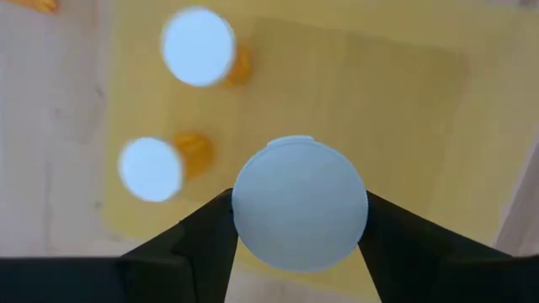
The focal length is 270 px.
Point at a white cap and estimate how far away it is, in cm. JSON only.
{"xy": [300, 205], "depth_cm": 9.2}
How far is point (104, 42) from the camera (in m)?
0.240
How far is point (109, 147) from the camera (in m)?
0.258
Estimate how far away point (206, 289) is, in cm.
7.0
